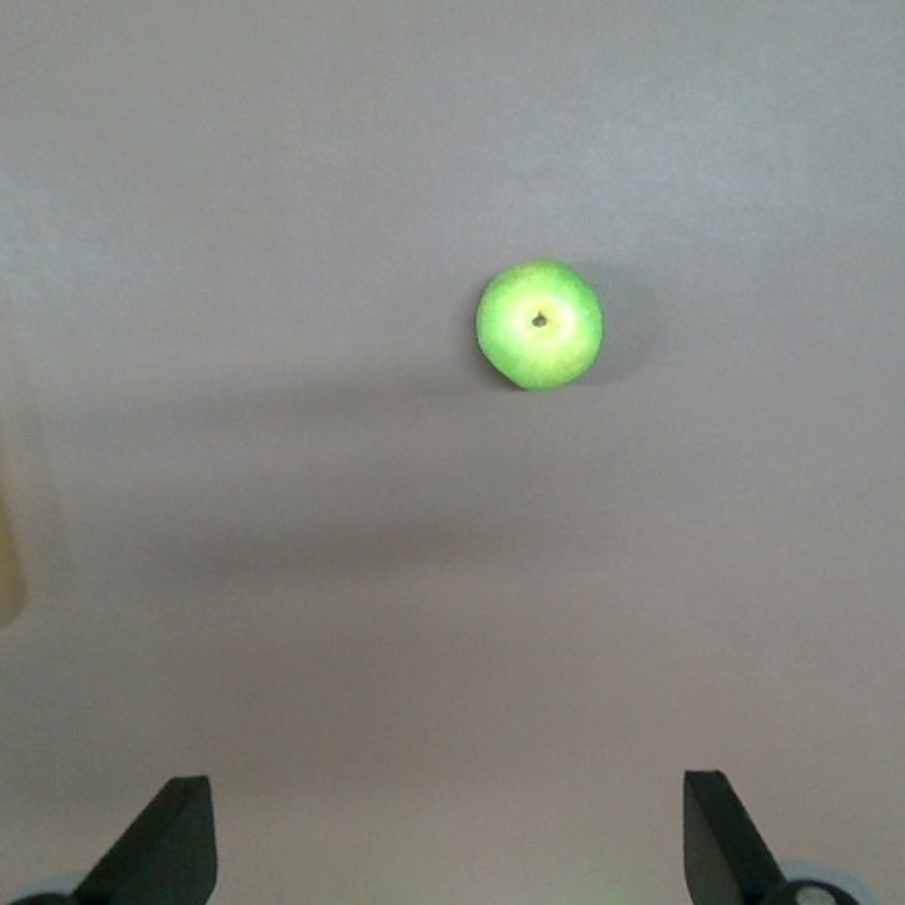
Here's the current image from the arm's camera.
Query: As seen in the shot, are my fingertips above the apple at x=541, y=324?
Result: Nope
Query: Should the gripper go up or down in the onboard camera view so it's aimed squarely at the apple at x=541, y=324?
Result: Up
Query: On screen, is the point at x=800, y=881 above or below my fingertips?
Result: Below
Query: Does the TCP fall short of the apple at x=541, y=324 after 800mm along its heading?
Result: Nope
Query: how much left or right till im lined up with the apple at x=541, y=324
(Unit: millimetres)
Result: Right: 37mm
